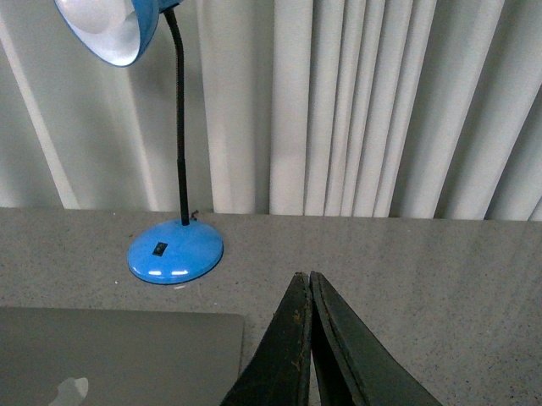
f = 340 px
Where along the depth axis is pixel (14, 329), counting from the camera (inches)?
Around 15.0 inches.

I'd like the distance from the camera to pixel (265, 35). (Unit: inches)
Around 19.0 inches.

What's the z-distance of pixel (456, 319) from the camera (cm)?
Around 40.7 centimetres.

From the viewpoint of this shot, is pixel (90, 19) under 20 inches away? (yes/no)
Yes.

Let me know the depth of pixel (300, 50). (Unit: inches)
Around 17.5 inches.

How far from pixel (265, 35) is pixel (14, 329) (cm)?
Around 49.1 centimetres.

